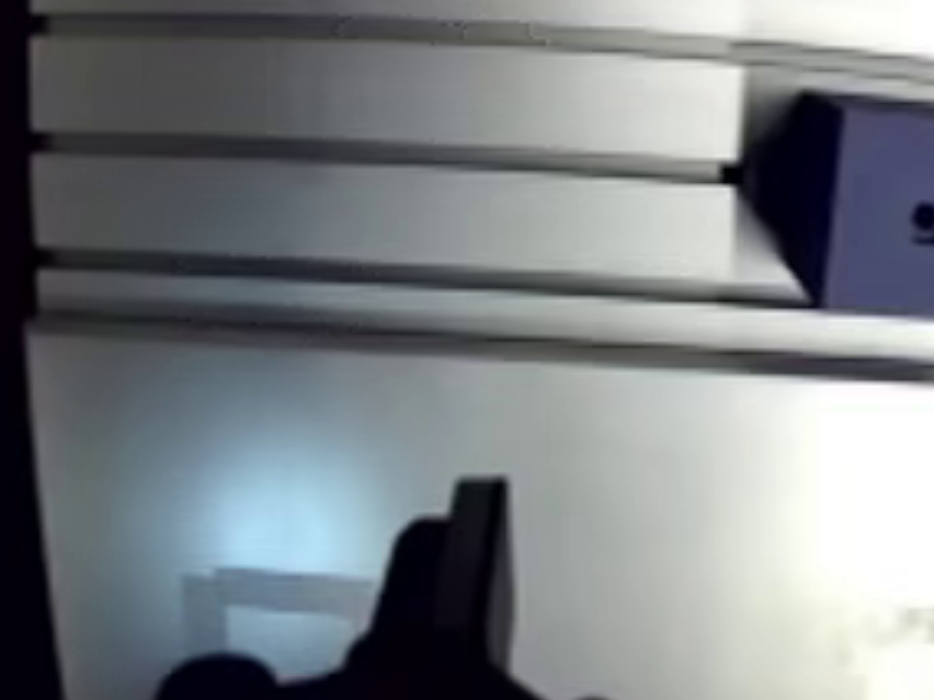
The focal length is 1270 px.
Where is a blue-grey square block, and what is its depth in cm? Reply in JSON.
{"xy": [886, 179], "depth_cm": 43.6}
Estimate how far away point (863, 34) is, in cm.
48.9
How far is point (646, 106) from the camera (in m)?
0.49
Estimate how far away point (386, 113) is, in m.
0.49
